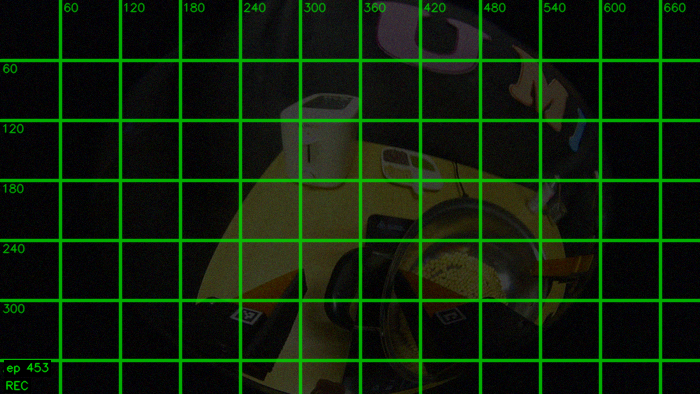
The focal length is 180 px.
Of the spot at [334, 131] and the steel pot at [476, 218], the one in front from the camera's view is the steel pot at [476, 218].
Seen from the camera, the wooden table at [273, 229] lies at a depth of 259 millimeters.
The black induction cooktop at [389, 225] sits 245 millimeters from the camera.
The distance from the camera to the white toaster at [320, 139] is 255 millimeters.
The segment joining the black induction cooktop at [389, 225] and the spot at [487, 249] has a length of 173 millimeters.
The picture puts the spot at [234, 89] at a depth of 289 millimeters.
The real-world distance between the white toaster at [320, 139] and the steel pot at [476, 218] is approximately 265 millimeters.
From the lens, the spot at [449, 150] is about 463 millimeters away.
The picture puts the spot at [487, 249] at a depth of 205 millimeters.
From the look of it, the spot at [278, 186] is 325 millimeters from the camera.
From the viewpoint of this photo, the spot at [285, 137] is 257 millimeters away.
